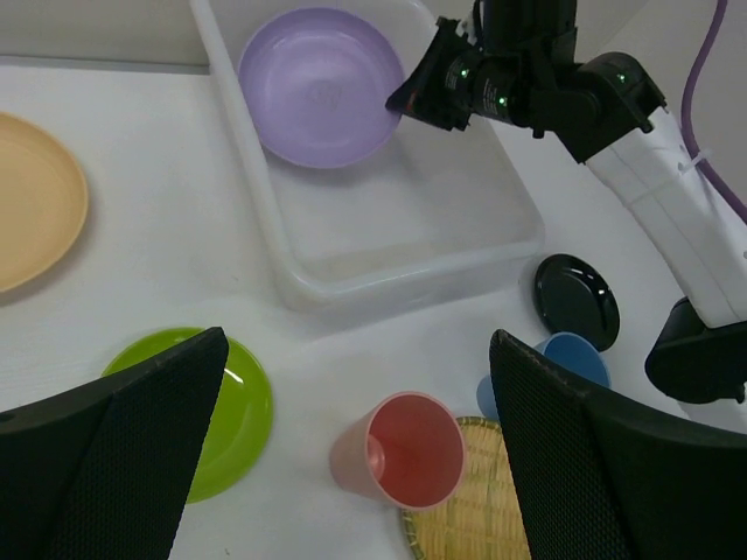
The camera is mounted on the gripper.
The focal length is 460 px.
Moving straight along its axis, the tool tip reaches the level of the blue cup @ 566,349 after 169 millimeters.
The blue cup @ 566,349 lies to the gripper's right.
